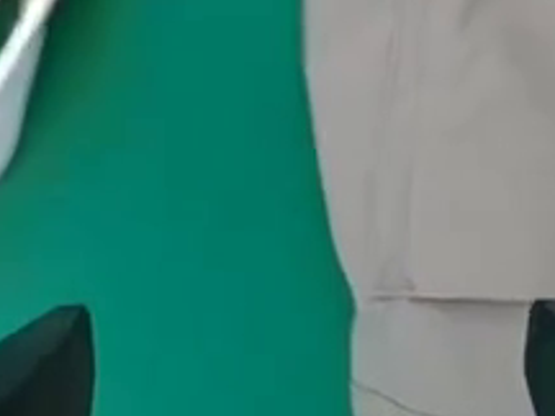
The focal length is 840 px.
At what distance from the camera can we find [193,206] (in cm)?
21.1

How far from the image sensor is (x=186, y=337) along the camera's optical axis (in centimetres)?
21.8

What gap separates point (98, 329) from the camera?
90mm

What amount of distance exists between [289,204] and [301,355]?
0.130ft

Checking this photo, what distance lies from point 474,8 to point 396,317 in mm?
76

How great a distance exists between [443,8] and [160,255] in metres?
0.092

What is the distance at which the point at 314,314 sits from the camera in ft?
0.698

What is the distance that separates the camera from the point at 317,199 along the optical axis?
0.207 metres

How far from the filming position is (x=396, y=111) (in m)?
0.198

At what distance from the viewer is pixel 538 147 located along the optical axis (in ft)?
0.642

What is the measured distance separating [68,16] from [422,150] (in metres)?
0.093

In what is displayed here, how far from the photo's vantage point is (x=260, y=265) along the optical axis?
0.212m

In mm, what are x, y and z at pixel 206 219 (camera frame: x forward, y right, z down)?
(211, -18, 3)

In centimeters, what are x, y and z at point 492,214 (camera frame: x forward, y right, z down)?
(20.0, 5.1, 0.2)

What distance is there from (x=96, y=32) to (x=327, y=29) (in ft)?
0.189

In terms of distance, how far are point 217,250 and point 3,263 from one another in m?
0.058

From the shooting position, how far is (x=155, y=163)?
8.26 inches

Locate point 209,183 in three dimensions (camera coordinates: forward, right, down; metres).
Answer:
(0.209, -0.017, -0.006)
